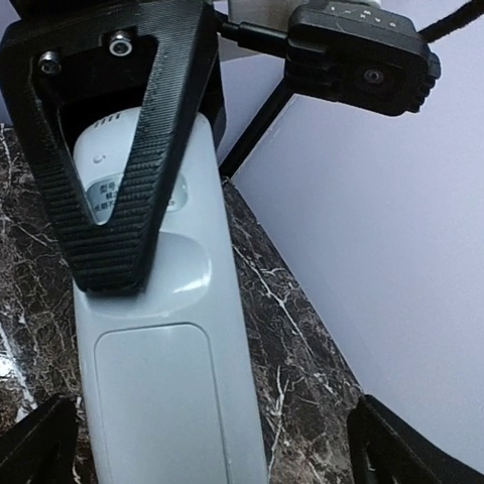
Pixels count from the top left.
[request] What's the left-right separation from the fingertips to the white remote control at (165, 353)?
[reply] Left by 1.1cm
